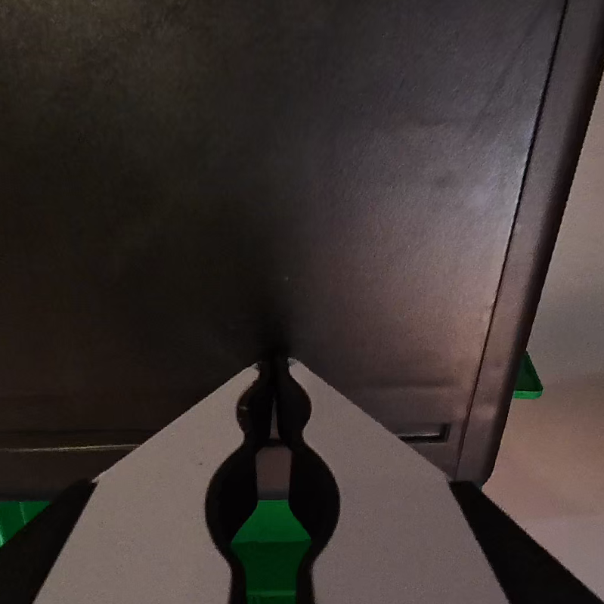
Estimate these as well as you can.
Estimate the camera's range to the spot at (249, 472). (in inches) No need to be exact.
4 inches or so.
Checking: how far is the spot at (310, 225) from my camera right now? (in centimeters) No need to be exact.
Depth: 14 centimeters.
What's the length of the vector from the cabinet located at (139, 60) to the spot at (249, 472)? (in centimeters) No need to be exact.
Just about 8 centimeters.
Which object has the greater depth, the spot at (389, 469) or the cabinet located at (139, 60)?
Looks like the cabinet located at (139, 60).
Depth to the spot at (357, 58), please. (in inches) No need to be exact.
The depth is 5 inches.
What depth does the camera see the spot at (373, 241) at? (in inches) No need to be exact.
Maybe 5 inches.
